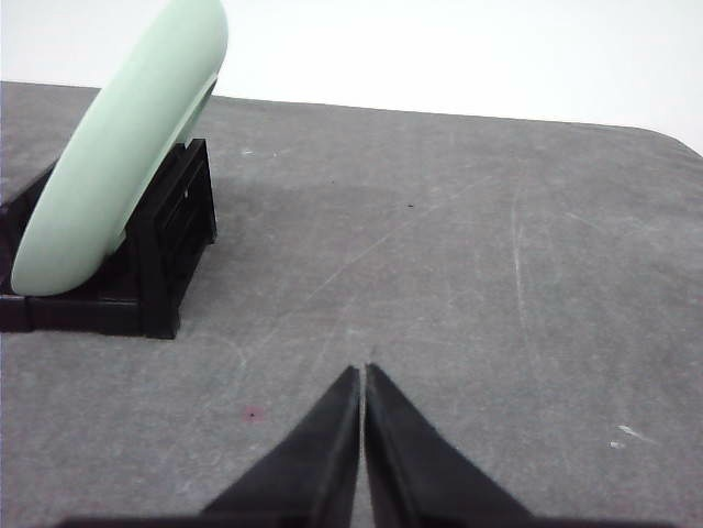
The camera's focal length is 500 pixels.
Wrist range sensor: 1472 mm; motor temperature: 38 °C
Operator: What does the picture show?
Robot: A pale green plate stands tilted in a black rack on a scuffed grey surface, with dark gripper fingers at the bottom edge.
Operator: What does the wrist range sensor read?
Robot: The wrist range sensor reads 1472 mm.
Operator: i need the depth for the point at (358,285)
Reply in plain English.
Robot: Along the camera's viewing axis, the point at (358,285) is 34.6 cm out.
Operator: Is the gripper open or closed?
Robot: The gripper is closed, or very nearly so.
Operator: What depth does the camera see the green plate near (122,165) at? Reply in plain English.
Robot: In this image, the depth of the green plate near (122,165) is roughly 21.3 cm.
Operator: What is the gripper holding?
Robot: Nothing.
